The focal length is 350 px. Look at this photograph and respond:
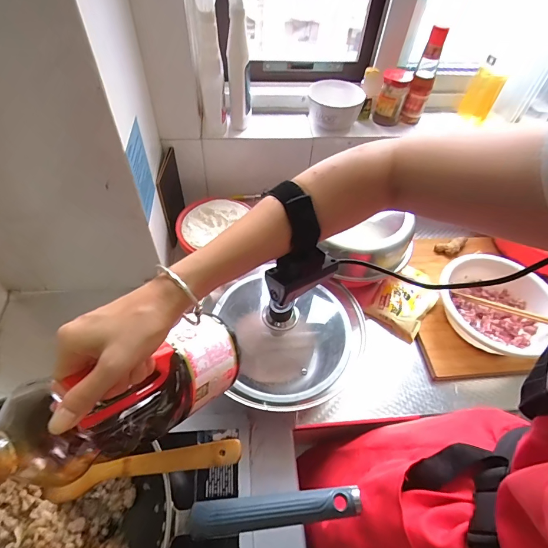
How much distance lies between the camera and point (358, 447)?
0.58 metres

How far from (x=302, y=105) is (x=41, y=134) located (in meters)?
0.55

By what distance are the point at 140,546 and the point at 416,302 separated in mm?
654

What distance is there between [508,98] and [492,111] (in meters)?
0.04

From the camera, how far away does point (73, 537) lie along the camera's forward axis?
0.44 metres

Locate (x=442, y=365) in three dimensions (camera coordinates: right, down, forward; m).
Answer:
(0.323, 0.176, 0.677)

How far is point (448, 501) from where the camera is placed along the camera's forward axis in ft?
1.19

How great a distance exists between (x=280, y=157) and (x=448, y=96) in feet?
1.38

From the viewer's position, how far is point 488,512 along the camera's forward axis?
1.095 ft

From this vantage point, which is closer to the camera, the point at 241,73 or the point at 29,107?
the point at 29,107

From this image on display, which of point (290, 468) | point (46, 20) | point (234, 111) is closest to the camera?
point (46, 20)

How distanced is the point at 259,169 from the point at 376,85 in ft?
1.00

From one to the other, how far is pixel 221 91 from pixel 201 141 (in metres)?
0.11

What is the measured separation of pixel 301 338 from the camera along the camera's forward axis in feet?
2.55

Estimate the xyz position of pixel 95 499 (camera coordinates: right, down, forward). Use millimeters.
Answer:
(-237, 300, 468)

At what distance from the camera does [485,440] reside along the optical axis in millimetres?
411

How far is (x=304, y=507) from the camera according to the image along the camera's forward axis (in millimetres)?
382

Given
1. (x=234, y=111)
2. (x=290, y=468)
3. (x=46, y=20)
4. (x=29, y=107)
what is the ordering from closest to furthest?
(x=46, y=20), (x=29, y=107), (x=290, y=468), (x=234, y=111)

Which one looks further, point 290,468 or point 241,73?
point 241,73

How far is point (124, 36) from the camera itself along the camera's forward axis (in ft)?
1.92

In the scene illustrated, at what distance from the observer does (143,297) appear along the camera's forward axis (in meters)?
0.25

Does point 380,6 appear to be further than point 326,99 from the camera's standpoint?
No

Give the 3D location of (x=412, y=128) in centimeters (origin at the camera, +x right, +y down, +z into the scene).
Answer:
(32.7, -34.2, 83.1)
